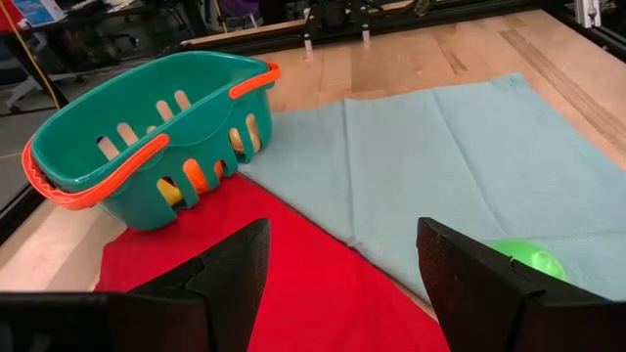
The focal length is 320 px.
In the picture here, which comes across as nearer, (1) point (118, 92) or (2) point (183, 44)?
(1) point (118, 92)

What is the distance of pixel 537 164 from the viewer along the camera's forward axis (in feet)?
0.92

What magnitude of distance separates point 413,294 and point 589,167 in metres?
0.20

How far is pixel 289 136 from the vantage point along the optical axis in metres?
0.38

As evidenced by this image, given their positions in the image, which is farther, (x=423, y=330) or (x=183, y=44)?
(x=183, y=44)

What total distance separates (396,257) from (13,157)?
3.14m

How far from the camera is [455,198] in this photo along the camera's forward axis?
0.27 meters

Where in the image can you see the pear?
(524, 259)

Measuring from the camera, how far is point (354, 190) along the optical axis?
0.970ft

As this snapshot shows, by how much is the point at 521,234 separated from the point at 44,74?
2865mm

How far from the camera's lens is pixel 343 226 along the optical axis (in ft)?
0.86

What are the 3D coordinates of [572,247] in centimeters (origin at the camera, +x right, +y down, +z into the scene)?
(17.8, 4.7, 21.7)

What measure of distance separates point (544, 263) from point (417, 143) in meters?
0.18

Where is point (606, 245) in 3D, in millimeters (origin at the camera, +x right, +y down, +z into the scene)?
(199, 45, 214)

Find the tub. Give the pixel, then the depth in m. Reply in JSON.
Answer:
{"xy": [147, 147], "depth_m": 0.242}

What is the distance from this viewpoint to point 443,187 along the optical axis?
28.0cm

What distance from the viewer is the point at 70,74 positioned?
132.71 inches

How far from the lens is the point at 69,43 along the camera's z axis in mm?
3312

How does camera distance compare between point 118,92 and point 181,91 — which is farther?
point 181,91
